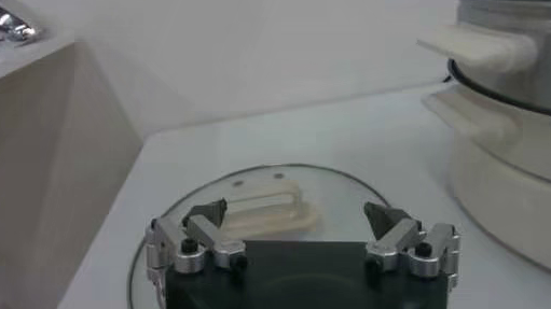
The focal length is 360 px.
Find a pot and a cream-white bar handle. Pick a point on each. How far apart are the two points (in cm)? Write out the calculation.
Pot: pixel (534, 44), depth ~ 23.5 cm
Cream-white bar handle: pixel (483, 48), depth ~ 24.4 cm
Offset in the image plane ~ 2.9 cm
Depth offset = 24.4 - 23.5 = 0.9 cm
Straight-line distance = sqrt(offset in the image plane**2 + depth offset**2) = sqrt(2.9**2 + 0.9**2) = 3.0 cm
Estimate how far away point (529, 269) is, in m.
0.304
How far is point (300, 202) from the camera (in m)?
0.359
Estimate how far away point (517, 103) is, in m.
0.259
